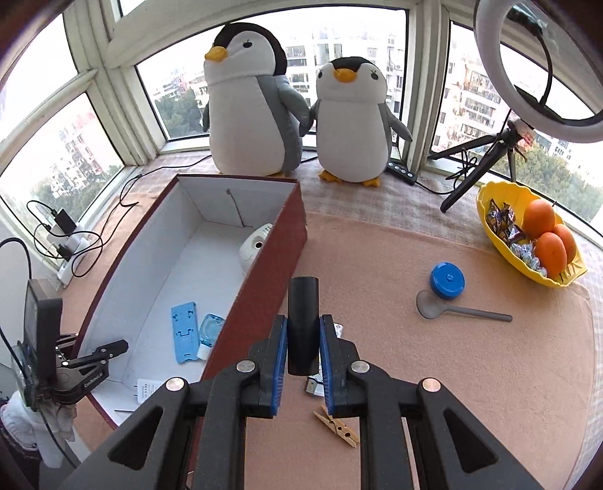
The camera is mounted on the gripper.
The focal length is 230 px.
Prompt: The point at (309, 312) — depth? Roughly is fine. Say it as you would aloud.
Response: eleven centimetres

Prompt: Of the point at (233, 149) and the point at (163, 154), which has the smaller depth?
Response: the point at (233, 149)

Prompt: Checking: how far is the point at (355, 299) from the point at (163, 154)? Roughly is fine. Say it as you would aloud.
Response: sixty-seven centimetres

